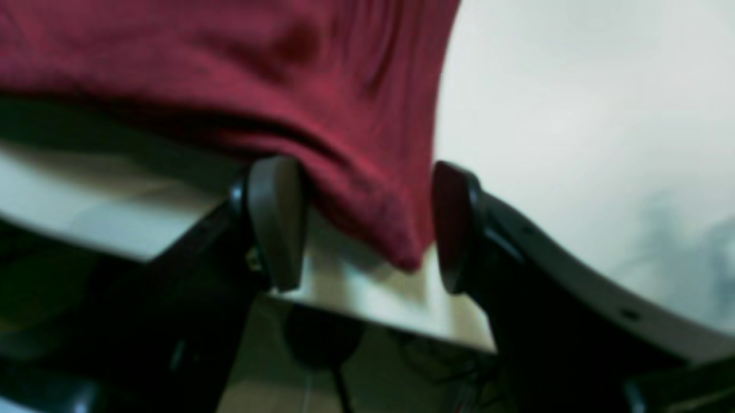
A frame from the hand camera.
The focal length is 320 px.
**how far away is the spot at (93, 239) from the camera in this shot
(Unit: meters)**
0.114 meters.

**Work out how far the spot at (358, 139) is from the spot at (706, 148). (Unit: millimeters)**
239 millimeters.

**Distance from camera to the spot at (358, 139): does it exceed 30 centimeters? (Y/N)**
N.

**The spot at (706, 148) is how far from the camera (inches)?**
8.0 inches.

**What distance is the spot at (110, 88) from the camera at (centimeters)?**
10.4 centimeters.

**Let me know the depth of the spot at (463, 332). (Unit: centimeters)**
16.1 centimeters.

